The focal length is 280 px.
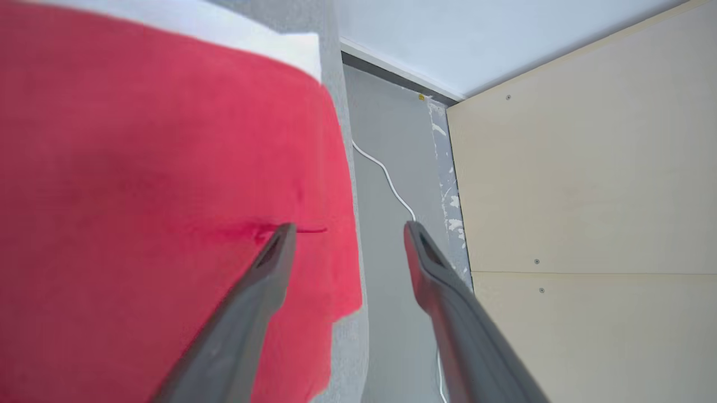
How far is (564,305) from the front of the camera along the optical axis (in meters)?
0.592

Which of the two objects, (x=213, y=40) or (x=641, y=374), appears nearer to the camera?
(x=213, y=40)

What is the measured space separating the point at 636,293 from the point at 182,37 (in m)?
0.748

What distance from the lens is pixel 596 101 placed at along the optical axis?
56.3 centimetres

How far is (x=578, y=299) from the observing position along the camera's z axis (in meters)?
0.573

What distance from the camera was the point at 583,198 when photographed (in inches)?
22.58

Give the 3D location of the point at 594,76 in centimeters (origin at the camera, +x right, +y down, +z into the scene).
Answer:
(49.7, -30.9, 56.5)

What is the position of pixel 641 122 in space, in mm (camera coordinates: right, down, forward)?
(542, -193, 508)

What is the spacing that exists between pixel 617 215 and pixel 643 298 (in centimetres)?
16.2

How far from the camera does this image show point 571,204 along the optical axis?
0.589 meters

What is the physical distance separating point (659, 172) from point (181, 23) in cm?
74.3

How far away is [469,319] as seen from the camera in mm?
68

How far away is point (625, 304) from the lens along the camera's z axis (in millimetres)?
509

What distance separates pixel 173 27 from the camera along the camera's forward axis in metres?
0.147

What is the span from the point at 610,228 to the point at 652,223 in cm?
6.3

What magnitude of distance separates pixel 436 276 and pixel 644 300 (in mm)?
665

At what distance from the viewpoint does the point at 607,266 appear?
1.762 ft

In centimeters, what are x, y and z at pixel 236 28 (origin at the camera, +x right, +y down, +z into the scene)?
(-8.1, -12.7, 17.6)

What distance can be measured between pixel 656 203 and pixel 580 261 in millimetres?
167
